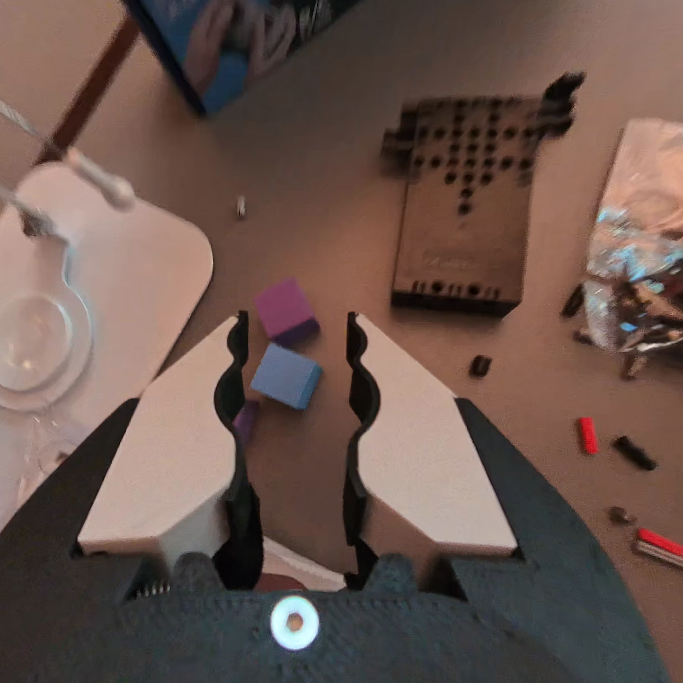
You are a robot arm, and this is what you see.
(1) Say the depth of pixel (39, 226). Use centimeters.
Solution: 21.2 cm
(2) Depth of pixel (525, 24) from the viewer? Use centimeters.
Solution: 23.7 cm
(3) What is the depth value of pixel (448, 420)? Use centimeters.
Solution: 8.9 cm
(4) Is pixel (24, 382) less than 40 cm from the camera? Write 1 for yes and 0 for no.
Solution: 1
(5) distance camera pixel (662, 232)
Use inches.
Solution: 7.9 in
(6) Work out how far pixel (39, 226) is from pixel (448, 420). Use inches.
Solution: 10.0 in
